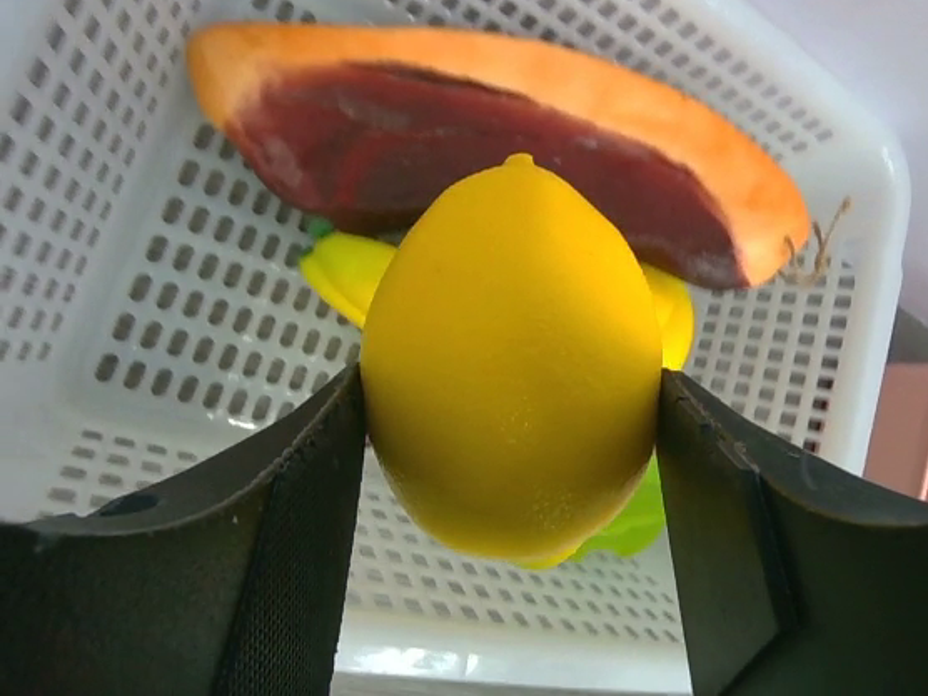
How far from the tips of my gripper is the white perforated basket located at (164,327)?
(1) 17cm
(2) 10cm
1
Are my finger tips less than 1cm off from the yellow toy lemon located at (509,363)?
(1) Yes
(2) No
2
